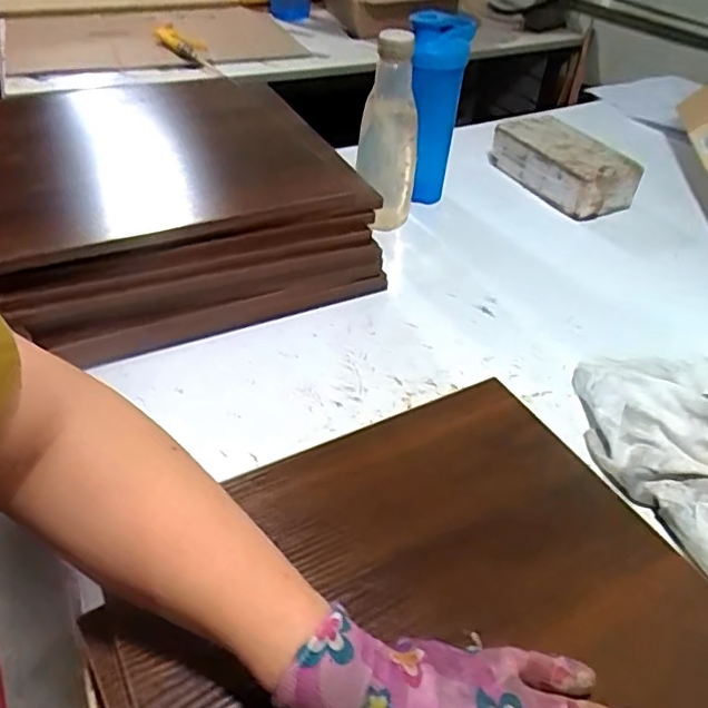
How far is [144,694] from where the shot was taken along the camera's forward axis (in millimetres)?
339

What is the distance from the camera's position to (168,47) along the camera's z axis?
164.8 cm

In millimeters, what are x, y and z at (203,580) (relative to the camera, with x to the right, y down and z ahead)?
(-74, 111, 307)

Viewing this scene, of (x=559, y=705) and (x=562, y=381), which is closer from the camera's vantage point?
(x=559, y=705)

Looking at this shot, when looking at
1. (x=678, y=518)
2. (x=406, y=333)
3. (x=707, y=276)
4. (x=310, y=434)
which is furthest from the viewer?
(x=707, y=276)

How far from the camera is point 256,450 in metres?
0.527

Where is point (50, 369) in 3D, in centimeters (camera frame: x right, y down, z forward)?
(-14.8, 0.7, 30.6)

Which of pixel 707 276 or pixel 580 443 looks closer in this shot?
pixel 580 443

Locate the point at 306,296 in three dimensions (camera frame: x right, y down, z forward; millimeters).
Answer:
(-51, -62, 675)

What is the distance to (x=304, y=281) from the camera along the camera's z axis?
0.670m

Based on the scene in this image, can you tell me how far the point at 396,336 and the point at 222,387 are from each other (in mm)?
193

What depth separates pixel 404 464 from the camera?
0.478 meters

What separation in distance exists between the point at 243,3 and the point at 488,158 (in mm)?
1701

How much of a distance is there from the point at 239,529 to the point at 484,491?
0.203 metres

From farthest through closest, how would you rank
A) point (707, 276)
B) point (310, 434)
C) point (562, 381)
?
point (707, 276)
point (562, 381)
point (310, 434)

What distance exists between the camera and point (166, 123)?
157.8cm

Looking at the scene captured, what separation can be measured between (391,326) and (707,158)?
565mm

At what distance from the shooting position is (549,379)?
0.614m

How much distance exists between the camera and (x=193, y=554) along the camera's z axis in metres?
0.308

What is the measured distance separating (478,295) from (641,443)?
0.271 metres

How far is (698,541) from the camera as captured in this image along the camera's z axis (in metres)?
0.450

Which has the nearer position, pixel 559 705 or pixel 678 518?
pixel 559 705

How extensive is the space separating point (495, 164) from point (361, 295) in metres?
0.499
